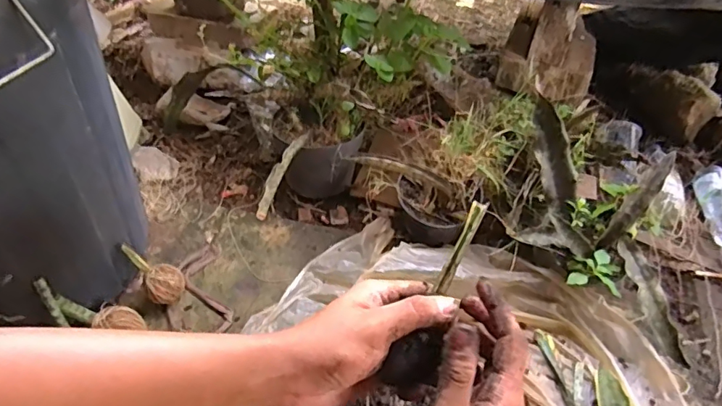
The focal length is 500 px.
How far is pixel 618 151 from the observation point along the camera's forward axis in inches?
33.83

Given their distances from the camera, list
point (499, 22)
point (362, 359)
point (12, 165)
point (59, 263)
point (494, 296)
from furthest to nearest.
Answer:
point (499, 22) → point (59, 263) → point (12, 165) → point (494, 296) → point (362, 359)

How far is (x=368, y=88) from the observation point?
0.989 metres

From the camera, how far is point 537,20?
1.147m

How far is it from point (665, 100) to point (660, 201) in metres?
0.368

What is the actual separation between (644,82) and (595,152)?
1.853 feet

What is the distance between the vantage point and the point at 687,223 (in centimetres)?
101.9

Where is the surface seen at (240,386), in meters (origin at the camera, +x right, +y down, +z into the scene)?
(-0.076, 0.116, 0.316)

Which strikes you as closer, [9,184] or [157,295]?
[9,184]

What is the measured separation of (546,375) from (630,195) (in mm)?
306

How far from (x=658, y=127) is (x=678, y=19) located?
0.862 feet

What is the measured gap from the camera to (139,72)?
1.323 metres

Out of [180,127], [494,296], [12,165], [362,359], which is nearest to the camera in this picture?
[362,359]

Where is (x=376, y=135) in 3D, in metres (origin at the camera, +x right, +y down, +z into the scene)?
(0.036, -0.155, 1.146)

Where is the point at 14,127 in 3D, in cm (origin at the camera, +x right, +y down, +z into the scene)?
(-37.5, -8.1, 54.3)

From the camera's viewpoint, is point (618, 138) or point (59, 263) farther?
point (618, 138)

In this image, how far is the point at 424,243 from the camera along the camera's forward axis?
903 millimetres

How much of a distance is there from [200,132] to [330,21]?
400mm

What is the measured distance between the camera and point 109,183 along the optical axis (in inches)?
27.86

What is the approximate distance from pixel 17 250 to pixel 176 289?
9.26 inches

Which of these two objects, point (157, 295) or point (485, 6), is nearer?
point (157, 295)

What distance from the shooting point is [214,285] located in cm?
85.6

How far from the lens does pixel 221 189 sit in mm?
1053
